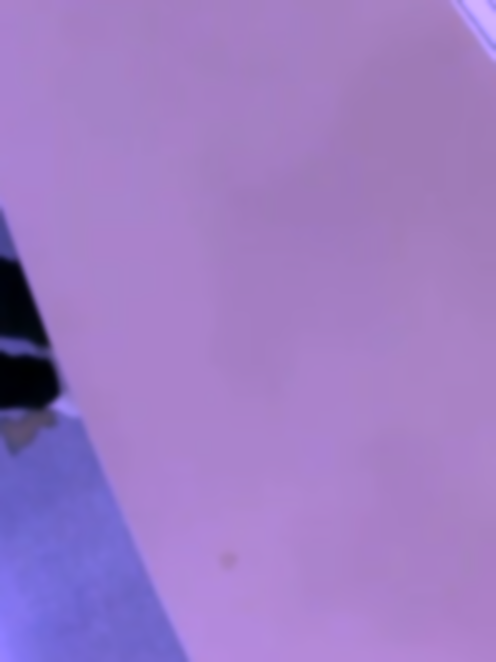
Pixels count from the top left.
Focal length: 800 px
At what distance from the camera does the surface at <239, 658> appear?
32.4 inches
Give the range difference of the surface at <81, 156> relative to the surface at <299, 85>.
5.1 inches
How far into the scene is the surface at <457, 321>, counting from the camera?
29.2 inches
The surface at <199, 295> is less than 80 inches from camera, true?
yes
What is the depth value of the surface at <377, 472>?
30.2 inches
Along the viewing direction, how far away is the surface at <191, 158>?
34.9 inches
